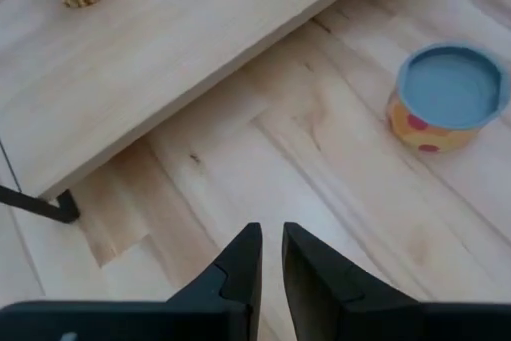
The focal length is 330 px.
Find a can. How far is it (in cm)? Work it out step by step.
Location: (450, 96)
Endpoints: (407, 59), (479, 130)
Size in pixels = sqrt((479 - 407)^2 + (130 - 59)^2) = 101 px
Physical size: about 6.3 cm
Depth = focal length * physical size / size in pixels = 330 * 6.3 / 101 = 20.6 cm
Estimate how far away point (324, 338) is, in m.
0.067
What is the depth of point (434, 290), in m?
0.193
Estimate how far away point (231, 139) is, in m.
0.251
